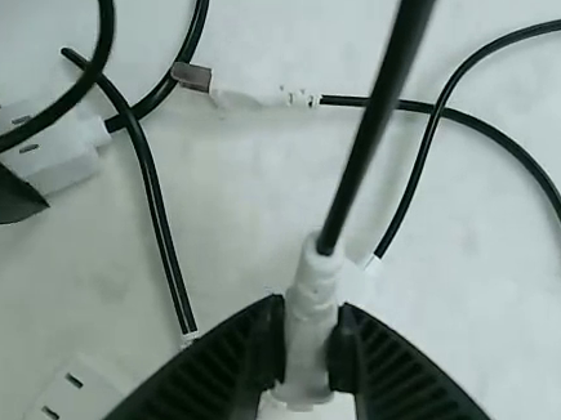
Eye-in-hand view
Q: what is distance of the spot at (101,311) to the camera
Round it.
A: 0.22 metres.
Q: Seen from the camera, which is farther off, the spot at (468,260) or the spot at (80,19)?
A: My answer is the spot at (80,19).
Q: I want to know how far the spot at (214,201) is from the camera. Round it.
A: Estimated at 0.22 metres.
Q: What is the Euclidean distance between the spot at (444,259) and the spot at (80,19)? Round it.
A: ~0.18 metres
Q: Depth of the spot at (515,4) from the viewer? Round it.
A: Roughly 0.23 metres from the viewpoint.
